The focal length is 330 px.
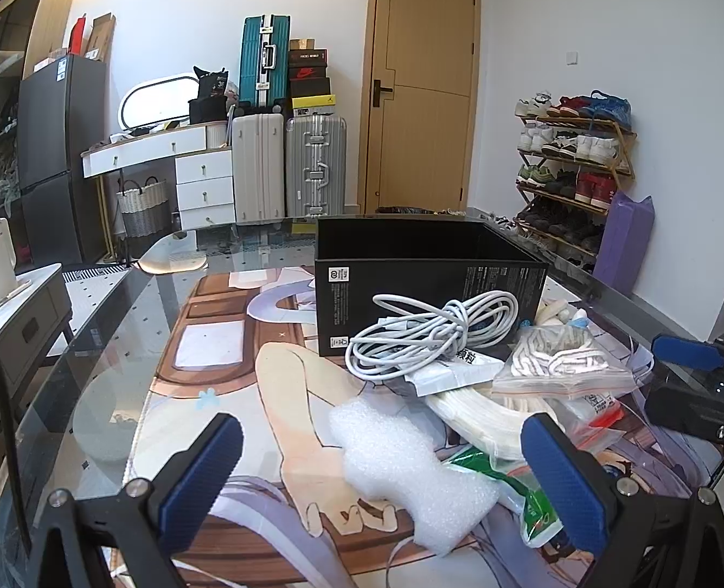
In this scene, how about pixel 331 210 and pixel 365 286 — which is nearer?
pixel 365 286

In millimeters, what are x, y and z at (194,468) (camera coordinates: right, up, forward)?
(-44, -44, 70)

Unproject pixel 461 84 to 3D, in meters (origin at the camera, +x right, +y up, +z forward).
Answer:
(0.756, 1.701, 2.203)

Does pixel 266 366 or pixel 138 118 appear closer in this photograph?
pixel 266 366

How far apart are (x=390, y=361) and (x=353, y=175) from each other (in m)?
2.399

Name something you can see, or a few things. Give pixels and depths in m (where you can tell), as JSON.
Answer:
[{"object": "white foam sheet", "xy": [402, 468], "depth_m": 0.141}, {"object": "coiled white cable", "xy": [434, 333]}, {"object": "shoe rack", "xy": [570, 170], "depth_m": 1.475}, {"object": "open black box", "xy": [429, 278], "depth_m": 0.219}]

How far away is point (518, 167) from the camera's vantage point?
202.9cm

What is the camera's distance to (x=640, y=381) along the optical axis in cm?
20.6

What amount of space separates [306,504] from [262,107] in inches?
78.11

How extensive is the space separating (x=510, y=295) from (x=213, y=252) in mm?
415

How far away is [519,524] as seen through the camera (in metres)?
0.117

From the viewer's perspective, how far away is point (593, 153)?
114.5 centimetres

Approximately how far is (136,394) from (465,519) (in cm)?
22.0

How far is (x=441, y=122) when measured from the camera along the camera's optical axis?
2337 millimetres

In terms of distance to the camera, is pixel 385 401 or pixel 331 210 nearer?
pixel 385 401

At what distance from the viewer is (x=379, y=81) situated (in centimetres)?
208.9

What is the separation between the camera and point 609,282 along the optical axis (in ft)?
3.936

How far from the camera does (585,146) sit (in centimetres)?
117.7
